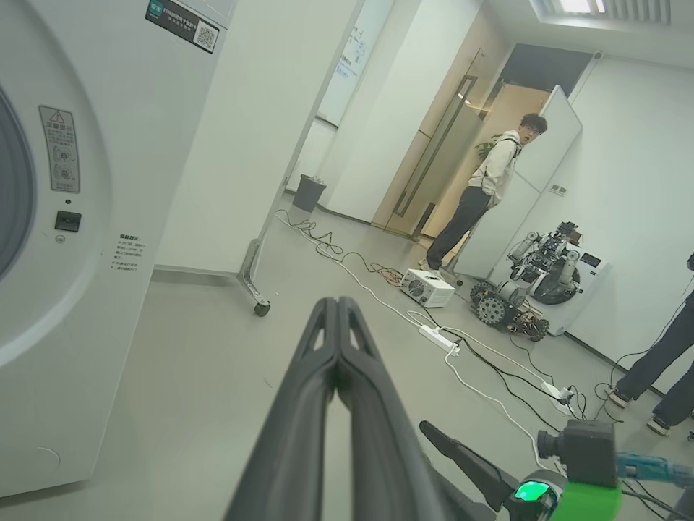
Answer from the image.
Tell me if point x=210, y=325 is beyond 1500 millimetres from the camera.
no

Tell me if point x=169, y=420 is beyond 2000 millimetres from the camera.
no

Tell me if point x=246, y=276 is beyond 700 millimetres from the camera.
yes

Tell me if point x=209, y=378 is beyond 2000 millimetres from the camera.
no

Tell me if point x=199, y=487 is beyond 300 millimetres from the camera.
yes

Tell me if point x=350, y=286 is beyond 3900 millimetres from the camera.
no

